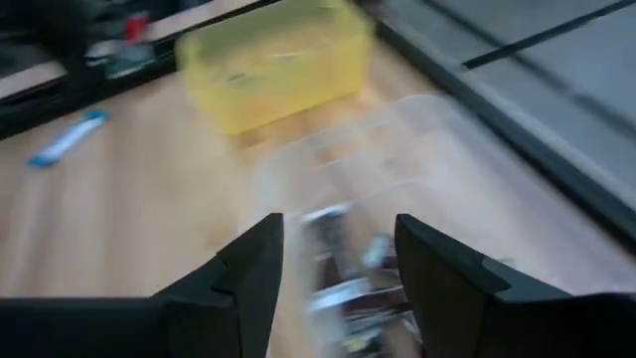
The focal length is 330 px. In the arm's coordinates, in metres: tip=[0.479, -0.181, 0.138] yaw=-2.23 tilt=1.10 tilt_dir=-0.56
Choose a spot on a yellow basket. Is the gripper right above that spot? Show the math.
Yellow basket: at (250, 89)
Spot straight below the gripper: (370, 337)
Error right in the image ≈ -0.088 m
Error up in the image ≈ 0.210 m
Image right, in the arm's axes = (cos(yaw), sin(yaw)) = (cos(-2.23), sin(-2.23)) = (-0.612, -0.790)
Image up, in the arm's axes = (-sin(yaw), cos(yaw)) = (0.790, -0.612)
Move = error right · image right + error up · image up = -0.088 · (-0.612, -0.790) + 0.210 · (0.790, -0.612) = (0.220, -0.059) m
Target = tip + move = (0.479, -0.181) + (0.220, -0.059) = (0.699, -0.240) m
Distance to move = √(0.220² + (-0.059)²) = 0.228 m
Lined up (within 0.02 m)? 0.228 ≥ 0.02, so no
